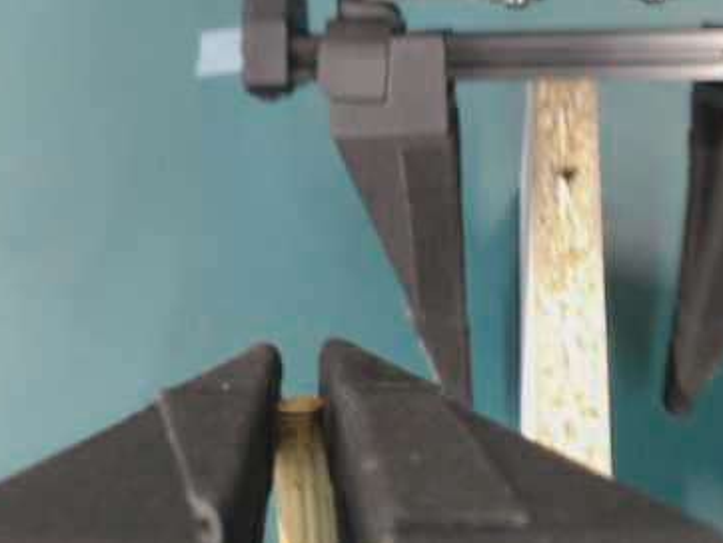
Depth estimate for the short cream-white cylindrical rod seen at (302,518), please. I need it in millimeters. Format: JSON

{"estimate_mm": 151}

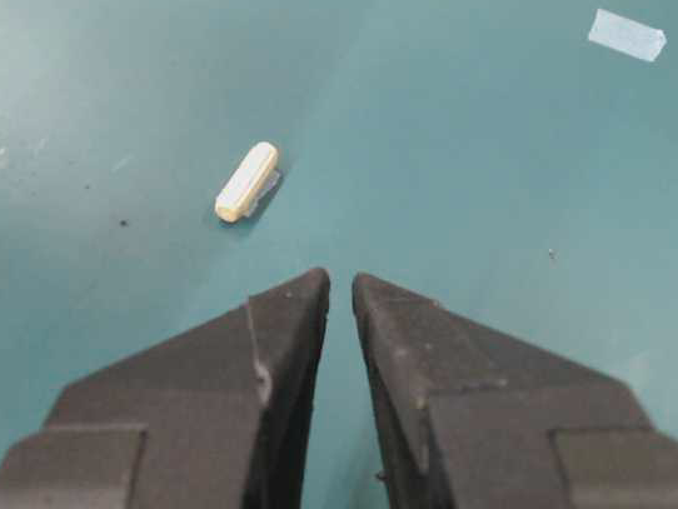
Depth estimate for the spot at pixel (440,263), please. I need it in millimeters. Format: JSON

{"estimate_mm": 219}

